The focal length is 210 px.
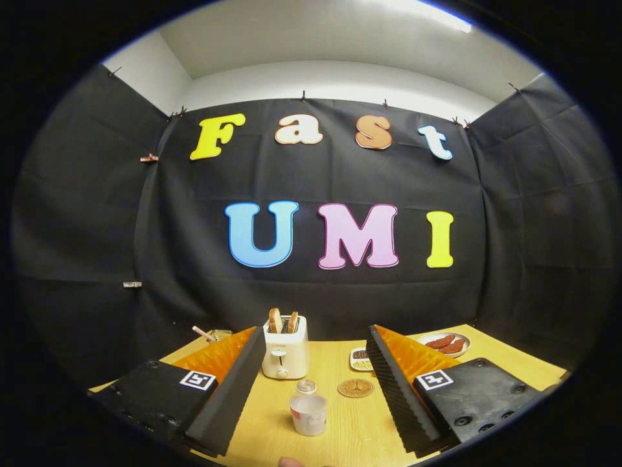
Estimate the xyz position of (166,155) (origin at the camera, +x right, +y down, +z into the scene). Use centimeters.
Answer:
(-77.5, -48.6, 87.1)

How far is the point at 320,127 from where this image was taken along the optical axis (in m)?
0.926

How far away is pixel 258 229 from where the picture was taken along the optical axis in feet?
2.688

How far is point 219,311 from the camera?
75.9 cm

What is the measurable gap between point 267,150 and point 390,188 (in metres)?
0.584

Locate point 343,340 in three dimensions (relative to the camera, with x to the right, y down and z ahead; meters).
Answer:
(0.126, 0.495, 0.755)

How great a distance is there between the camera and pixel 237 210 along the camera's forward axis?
828mm

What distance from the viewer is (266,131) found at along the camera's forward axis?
0.912 metres

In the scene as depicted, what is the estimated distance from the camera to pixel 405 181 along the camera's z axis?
0.889 m

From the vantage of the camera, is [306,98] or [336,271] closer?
[336,271]

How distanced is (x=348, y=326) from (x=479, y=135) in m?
1.483

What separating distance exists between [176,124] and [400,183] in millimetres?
1306

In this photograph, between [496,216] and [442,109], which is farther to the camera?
[442,109]

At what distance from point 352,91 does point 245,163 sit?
0.886 m

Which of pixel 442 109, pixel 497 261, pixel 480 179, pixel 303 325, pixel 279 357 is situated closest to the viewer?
pixel 279 357

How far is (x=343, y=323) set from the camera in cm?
76.8

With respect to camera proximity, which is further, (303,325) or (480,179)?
(480,179)

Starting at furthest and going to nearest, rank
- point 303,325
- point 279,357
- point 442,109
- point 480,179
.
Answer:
point 442,109, point 480,179, point 303,325, point 279,357

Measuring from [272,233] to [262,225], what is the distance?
0.175 feet

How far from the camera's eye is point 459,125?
1.014 meters

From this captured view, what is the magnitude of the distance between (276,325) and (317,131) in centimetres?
94.8

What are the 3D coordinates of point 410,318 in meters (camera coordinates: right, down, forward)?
(0.433, 0.426, 0.787)

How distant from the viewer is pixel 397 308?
78.9 cm
